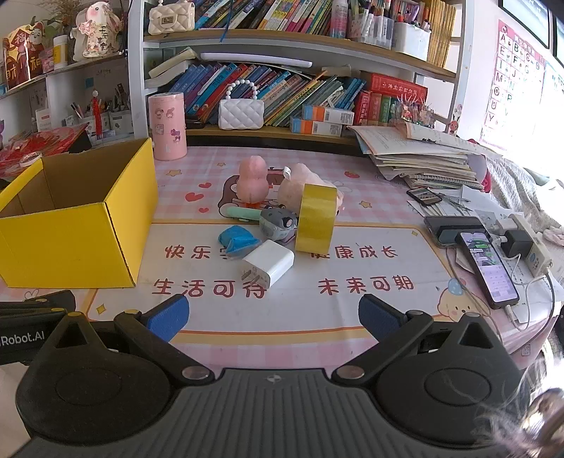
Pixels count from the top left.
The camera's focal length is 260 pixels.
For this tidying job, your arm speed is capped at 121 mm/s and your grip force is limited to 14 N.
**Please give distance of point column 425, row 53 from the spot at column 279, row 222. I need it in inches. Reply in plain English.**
It comes to 26.6 inches.

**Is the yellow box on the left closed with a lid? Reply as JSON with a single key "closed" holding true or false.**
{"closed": false}

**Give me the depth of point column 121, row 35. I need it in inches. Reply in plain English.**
I'd say 20.6 inches.

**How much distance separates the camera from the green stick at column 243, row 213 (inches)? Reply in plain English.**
Depth: 15.5 inches.

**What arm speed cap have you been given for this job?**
My arm speed is capped at 121 mm/s.

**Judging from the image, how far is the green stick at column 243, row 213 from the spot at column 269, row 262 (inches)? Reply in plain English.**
Close to 4.7 inches.

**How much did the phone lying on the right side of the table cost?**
I can't tell what the phone cost from a photo.

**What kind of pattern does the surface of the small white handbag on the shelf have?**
a quilted diamond pattern

